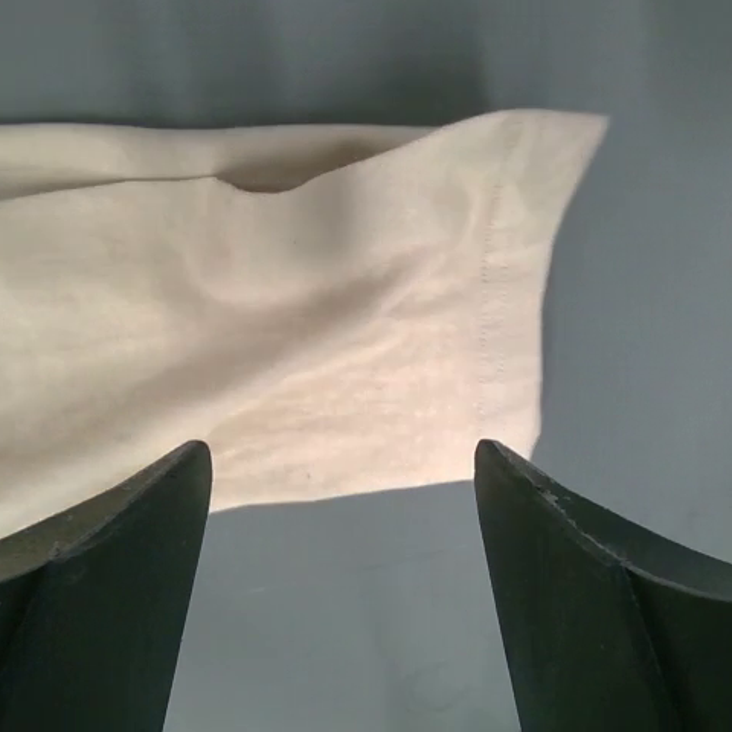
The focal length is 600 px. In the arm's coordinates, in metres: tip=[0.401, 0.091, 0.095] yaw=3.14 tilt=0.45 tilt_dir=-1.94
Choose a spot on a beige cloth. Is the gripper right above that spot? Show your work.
Beige cloth: pixel (304, 298)
Where the gripper would land: (307, 330)
Offset right in the picture ~ -0.001 m
Offset up in the picture ~ 0.012 m
Picture right, in the arm's axes = (cos(yaw), sin(yaw)) = (cos(3.14), sin(3.14)) = (-1.000, 0.002)
Picture up, in the arm's axes = (-sin(yaw), cos(yaw)) = (-0.002, -1.000)
Move = offset right * picture right + offset up * picture up = -0.001 * (-1.000, 0.002) + 0.012 * (-0.002, -1.000) = (0.001, -0.012) m
Goal = tip + move = (0.401, 0.091) + (0.001, -0.012) = (0.402, 0.079) m
Length of the move = sqrt(0.001**2 + (-0.012)**2) = 0.012 m
Lined up (within 0.02 m)? 0.012 < 0.02, so yes
